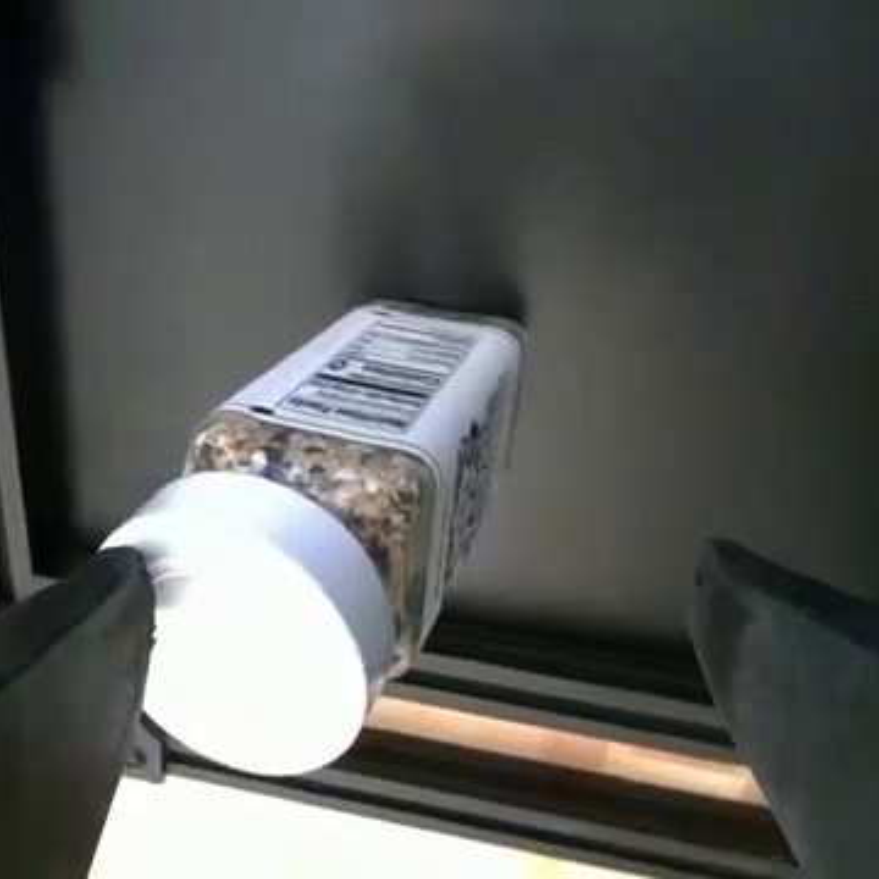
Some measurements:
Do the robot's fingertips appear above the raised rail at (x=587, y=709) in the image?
yes
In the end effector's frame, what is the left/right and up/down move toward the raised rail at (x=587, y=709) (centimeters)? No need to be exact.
6 right / 10 down
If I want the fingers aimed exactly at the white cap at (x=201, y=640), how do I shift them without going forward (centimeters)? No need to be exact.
3 left / 1 down
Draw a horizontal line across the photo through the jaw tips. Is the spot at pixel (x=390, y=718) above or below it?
below
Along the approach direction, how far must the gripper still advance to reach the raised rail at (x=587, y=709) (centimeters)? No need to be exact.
11
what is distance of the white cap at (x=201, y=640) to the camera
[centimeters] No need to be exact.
11
